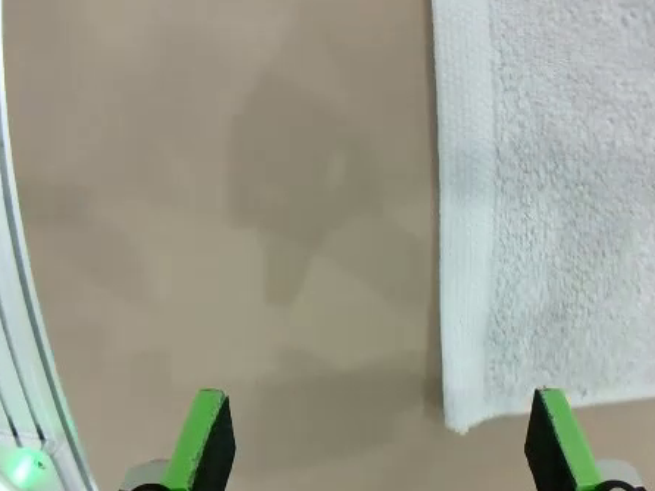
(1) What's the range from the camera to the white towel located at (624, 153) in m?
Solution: 0.153 m.
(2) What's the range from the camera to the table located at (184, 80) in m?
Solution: 0.157 m.
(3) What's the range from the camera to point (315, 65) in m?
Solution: 0.154 m.
